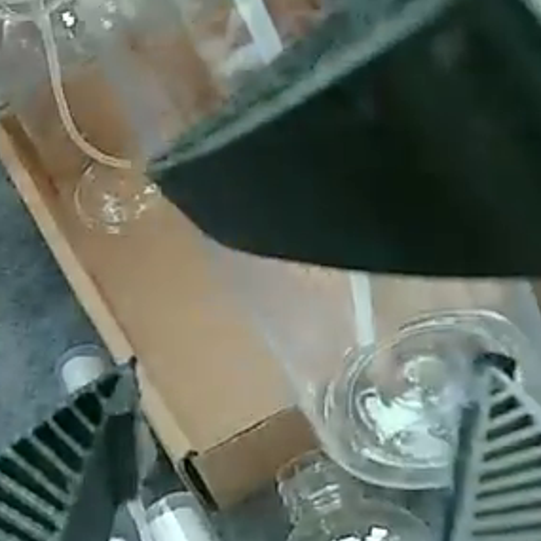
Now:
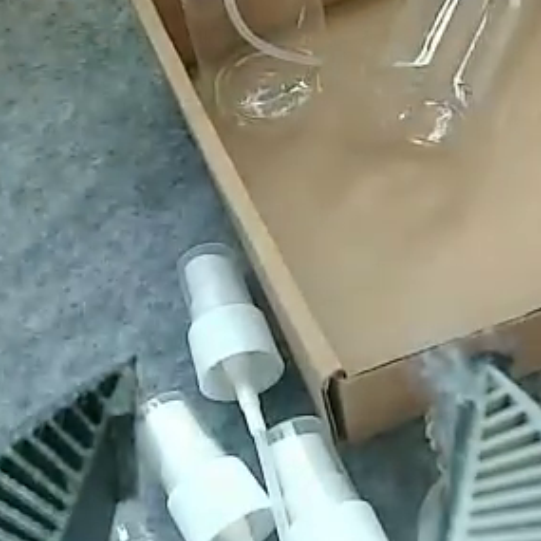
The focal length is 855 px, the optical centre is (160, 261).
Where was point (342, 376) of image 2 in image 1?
[194, 455]
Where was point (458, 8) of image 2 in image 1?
moved
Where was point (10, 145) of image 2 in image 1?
out of view
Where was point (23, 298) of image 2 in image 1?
out of view
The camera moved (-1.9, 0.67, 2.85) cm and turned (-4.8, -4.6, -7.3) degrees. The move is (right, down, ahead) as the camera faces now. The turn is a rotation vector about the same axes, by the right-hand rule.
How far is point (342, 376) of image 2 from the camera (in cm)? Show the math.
Match in image 1: (194, 455)
Lens distortion: small
With the camera's turn undone = (194, 455) rotated by (4.8, 4.6, 7.3) degrees = (242, 389)
Disparity in x = 242 - 342 = -100 px
Pixels from centre = 242 - 160 = 82 px
Depth = (focal length * move right - pixels from centre * move ahead) / disparity = (855 * (-1.9) - 82 * 2.85) / (-100) = (-1624.5 - 233.7) / (-100) = -1858.2 / (-100) = 18.6 cm
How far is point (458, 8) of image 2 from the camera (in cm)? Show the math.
Match in image 1: it moved, so can't triangulate
Depth by eye ≈ 26.2 cm
